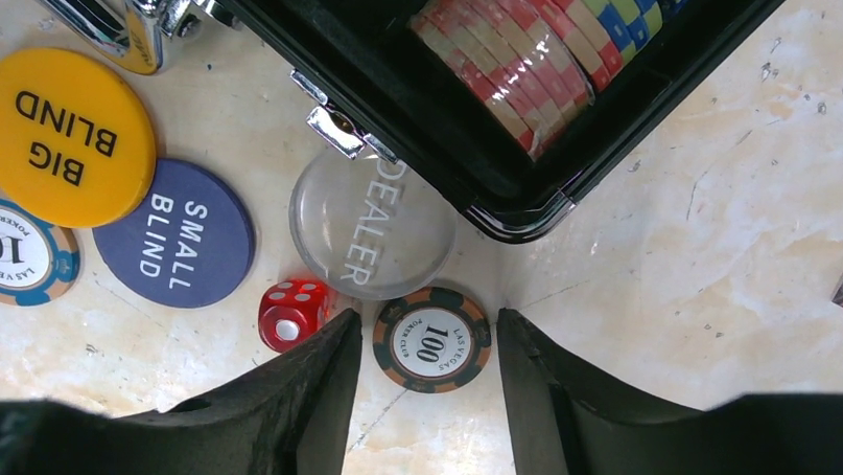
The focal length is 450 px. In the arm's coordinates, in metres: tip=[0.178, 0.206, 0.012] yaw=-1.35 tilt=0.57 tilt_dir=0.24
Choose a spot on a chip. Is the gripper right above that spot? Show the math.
Chip: at (431, 337)
Where the gripper would land: (431, 316)
Error right in the picture ≈ 0.001 m
Error up in the picture ≈ -0.006 m
Picture right, in the arm's axes = (cos(yaw), sin(yaw)) = (cos(-1.35), sin(-1.35)) = (0.219, -0.976)
Picture up, in the arm's axes = (-sin(yaw), cos(yaw)) = (0.976, 0.219)
Move = error right × picture right + error up × picture up = 0.001 × (0.219, -0.976) + (-0.006) × (0.976, 0.219) = (-0.006, -0.002) m
Target = tip + move = (0.178, 0.206) + (-0.006, -0.002) = (0.172, 0.204) m
Length of the move = √((-0.006)² + (-0.002)²) = 0.006 m
Lined up (within 0.02 m)? 0.006 < 0.02, so yes
